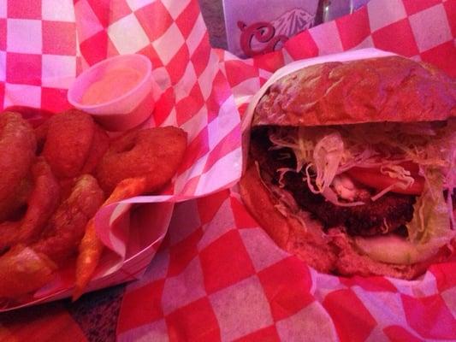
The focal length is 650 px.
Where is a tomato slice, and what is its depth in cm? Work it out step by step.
Pixel: (387, 180)
Edges: (346, 173), (423, 182)
Span in pixels = sqrt((423 - 346)^2 + (182 - 173)^2) = 78 px
Actual span: about 4.2 cm
Depth = focal length * actual span / span in pixels = 650 * 4.2 / 78 = 35.0 cm
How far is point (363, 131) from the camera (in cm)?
35.3
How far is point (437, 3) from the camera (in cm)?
42.0
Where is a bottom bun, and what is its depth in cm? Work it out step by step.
Pixel: (315, 238)
Edges: (241, 197), (414, 277)
Span in pixels = sqrt((414 - 241)^2 + (277 - 197)^2) = 191 px
Actual span: about 10.3 cm
Depth = focal length * actual span / span in pixels = 650 * 10.3 / 191 = 35.1 cm
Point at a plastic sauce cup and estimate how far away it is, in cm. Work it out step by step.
Pixel: (116, 91)
Edges: (68, 100), (157, 85)
Span in pixels = sqrt((157 - 68)^2 + (100 - 85)^2) = 90 px
Actual span: about 5.4 cm
Depth = focal length * actual span / span in pixels = 650 * 5.4 / 90 = 39.0 cm
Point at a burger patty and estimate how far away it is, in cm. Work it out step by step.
Pixel: (324, 209)
Edges: (251, 152), (403, 231)
Span in pixels = sqrt((403 - 251)^2 + (231 - 152)^2) = 171 px
Actual span: about 9.2 cm
Depth = focal length * actual span / span in pixels = 650 * 9.2 / 171 = 35.0 cm
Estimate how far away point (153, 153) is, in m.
0.342
